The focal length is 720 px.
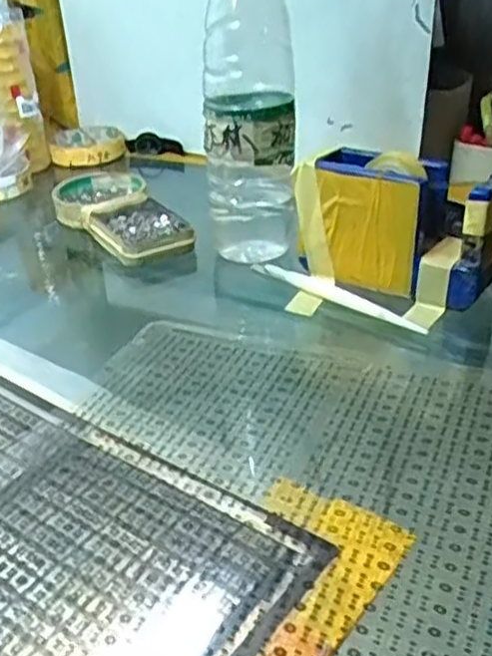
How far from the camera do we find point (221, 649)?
0.252 meters

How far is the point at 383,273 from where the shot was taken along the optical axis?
491 mm

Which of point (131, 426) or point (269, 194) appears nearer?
point (131, 426)

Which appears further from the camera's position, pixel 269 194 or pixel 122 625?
pixel 269 194

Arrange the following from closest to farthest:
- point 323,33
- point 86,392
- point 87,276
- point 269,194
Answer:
point 86,392
point 269,194
point 323,33
point 87,276

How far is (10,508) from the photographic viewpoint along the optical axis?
1.037 ft

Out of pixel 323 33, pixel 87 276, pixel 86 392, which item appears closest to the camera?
pixel 86 392

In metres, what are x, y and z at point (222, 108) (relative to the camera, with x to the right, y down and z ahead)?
(-0.017, -0.153, 0.506)

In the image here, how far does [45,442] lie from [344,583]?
17.0 cm

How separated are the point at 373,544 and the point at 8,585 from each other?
0.148 m

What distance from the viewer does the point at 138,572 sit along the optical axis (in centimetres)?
28.2

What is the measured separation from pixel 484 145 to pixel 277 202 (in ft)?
0.754

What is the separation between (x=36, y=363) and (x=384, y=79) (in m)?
0.424

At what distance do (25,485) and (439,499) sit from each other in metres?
0.189

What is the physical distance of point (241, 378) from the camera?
40.9cm

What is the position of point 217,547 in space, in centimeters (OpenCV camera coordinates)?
(-1.2, 9.1, 29.3)

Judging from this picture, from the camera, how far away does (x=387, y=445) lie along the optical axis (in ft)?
1.138

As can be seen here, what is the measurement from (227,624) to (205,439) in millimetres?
112

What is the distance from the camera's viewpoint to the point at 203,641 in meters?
0.254

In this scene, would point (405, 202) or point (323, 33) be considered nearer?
point (405, 202)

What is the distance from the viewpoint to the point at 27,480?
1.098ft

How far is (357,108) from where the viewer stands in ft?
2.358

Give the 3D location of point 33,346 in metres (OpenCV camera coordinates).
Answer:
(-0.244, 0.021, 0.812)
